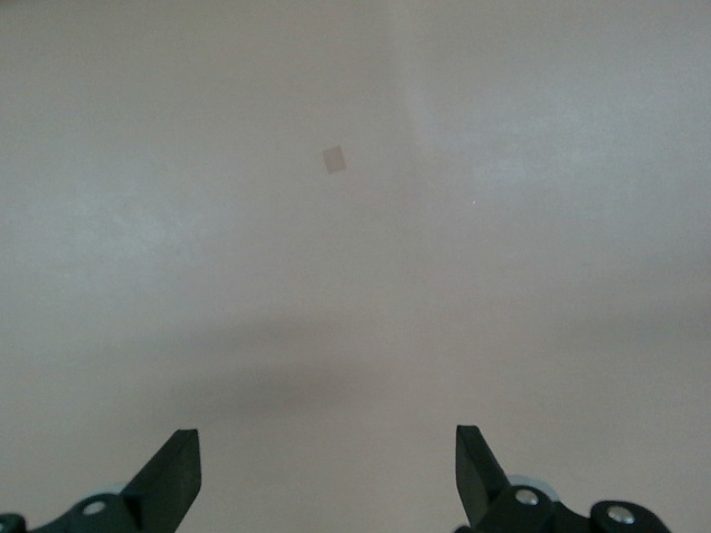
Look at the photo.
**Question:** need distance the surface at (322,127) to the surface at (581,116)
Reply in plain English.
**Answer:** Just about 30.7 centimeters.

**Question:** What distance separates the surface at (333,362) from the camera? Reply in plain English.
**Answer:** That's 55.7 centimeters.

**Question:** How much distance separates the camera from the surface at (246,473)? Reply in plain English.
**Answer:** Close to 57.8 centimeters.

